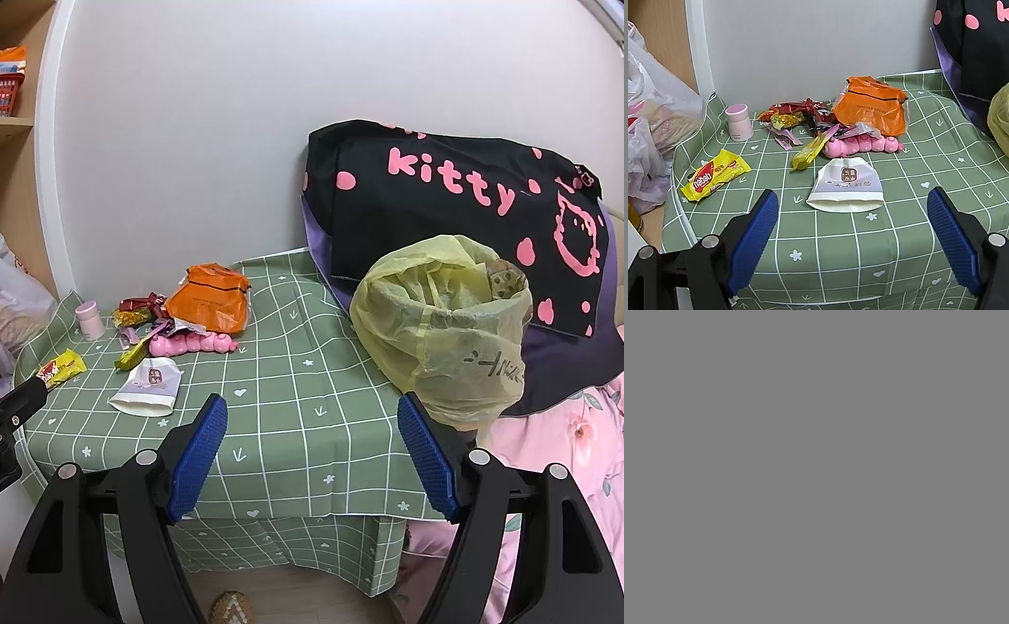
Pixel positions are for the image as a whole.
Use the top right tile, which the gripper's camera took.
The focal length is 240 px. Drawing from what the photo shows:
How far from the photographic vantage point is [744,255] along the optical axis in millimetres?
80

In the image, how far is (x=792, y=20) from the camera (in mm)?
473

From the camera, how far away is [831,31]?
49.1 cm

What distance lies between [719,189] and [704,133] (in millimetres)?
122

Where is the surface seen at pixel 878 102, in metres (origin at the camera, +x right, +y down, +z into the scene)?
(0.115, -0.100, 0.448)

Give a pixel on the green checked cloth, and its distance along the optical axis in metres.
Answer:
[838,235], 0.284 metres

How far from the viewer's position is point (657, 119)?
30.9cm

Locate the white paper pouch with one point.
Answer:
(847, 191)

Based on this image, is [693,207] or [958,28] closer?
[693,207]

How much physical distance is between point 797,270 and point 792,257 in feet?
0.058

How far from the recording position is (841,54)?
1.709ft

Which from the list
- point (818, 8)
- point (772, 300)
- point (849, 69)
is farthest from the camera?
point (849, 69)

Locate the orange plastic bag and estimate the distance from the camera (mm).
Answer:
(872, 110), 440 mm

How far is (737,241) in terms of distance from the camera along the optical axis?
0.263 ft

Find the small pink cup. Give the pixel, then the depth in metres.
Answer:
(739, 122), 0.477 metres

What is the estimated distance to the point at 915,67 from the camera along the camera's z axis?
54.2 centimetres

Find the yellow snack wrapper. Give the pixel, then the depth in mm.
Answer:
(715, 175), 383 mm

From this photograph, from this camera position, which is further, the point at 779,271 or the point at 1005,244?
the point at 779,271

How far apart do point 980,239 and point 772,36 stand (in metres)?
0.541

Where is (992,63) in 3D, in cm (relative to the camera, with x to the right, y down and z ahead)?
(37.4, -19.4, 39.7)

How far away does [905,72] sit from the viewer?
1.803ft

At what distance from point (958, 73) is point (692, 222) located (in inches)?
23.15
